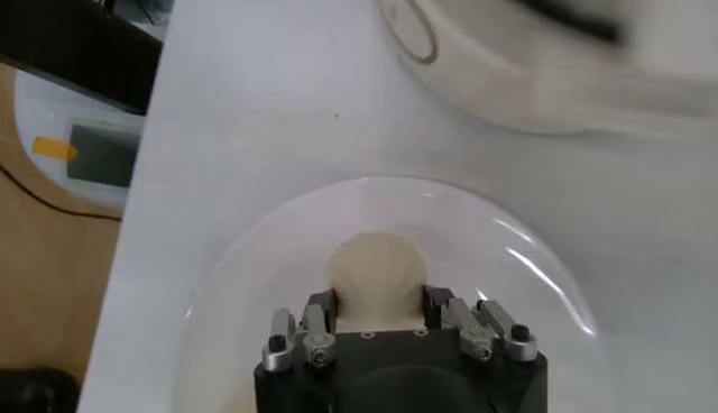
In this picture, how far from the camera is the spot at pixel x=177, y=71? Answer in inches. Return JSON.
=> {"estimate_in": 12}
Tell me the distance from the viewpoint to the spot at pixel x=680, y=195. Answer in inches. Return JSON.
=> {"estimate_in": 12}
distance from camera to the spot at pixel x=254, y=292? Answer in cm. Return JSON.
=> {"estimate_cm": 28}
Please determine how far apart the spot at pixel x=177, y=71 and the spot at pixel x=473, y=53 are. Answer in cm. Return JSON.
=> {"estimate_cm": 24}
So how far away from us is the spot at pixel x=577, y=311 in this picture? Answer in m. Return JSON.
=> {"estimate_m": 0.28}
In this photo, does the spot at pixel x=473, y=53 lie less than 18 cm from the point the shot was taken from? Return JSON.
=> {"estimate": false}
